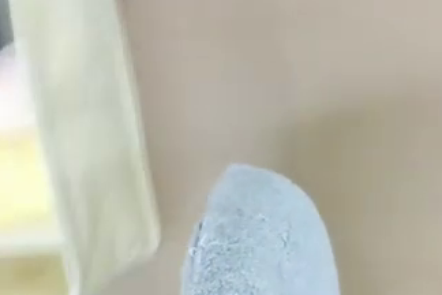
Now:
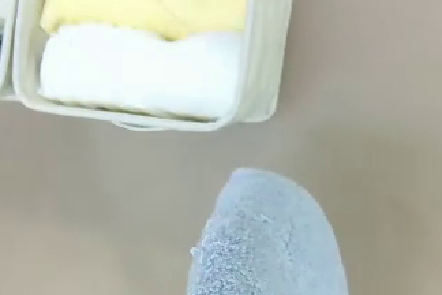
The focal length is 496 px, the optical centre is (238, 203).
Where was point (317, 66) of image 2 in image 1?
[187, 181]
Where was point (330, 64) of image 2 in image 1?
[201, 175]
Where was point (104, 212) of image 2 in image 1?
out of view
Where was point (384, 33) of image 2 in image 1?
[249, 120]
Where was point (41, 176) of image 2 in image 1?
out of view
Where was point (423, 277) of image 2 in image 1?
out of view
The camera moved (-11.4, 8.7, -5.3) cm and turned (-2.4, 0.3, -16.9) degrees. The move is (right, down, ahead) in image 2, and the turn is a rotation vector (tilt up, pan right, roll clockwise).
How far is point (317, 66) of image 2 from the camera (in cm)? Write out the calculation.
Same point in image 1: (187, 181)
Lens distortion: too large to triangulate
Depth ≈ 47.4 cm
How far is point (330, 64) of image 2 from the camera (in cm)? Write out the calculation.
Same point in image 1: (201, 175)
Lens distortion: too large to triangulate
Depth ≈ 47.1 cm
